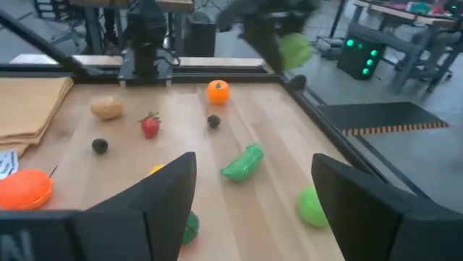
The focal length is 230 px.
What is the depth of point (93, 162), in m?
0.359
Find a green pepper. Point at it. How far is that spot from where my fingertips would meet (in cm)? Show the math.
Where the fingertips would meet: pixel (253, 168), depth: about 10.9 cm
Green pepper: pixel (240, 169), depth: about 34.9 cm
Ahead = object depth - fingertip depth = 34.9 - 10.9 = 24.0 cm
Right of the fingertips: about 0.4 cm
Down from the fingertips: about 4.2 cm
Straight-line distance = sqrt(ahead^2 + right^2 + down^2) = sqrt(24.0^2 + 0.4^2 + 4.2^2) = 24.4 cm
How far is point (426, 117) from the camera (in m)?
2.460
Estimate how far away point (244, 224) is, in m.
0.302
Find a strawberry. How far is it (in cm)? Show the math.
Position in the image: (150, 122)
Edge pixels: (148, 115), (153, 135)
Apparent size = sqrt((153 - 148)^2 + (135 - 115)^2) = 21 px
True size: about 3.9 cm
Depth = focal length * true size / apparent size = 230 * 3.9 / 21 = 42.7 cm
